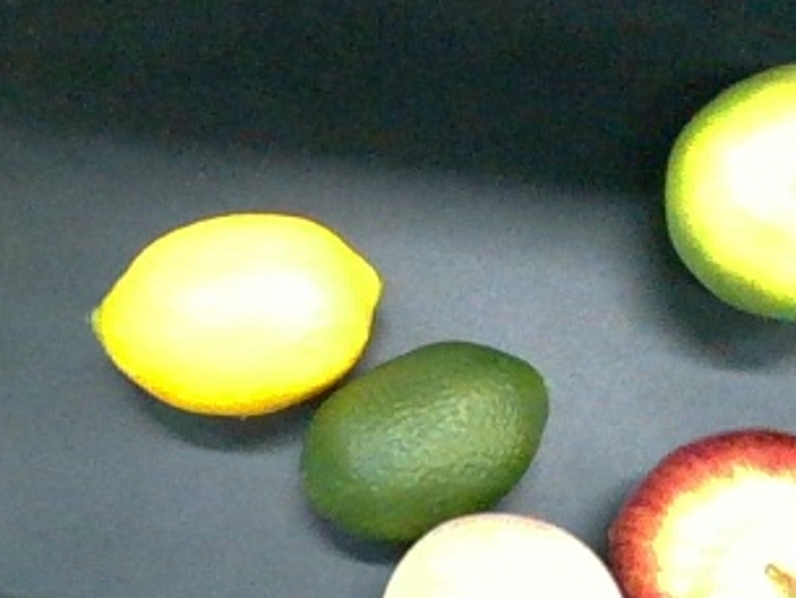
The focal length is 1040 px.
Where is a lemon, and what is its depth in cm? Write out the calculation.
Position in the image: (241, 312)
Edge pixels: (157, 398), (327, 228)
Size in pixels = sqrt((327 - 157)**2 + (398 - 228)**2) = 240 px
Real size ~ 7.7 cm
Depth = focal length * real size / size in pixels = 1040 * 7.7 / 240 = 33.4 cm
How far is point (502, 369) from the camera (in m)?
0.320
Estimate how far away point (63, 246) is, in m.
0.394
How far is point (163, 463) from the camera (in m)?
0.366
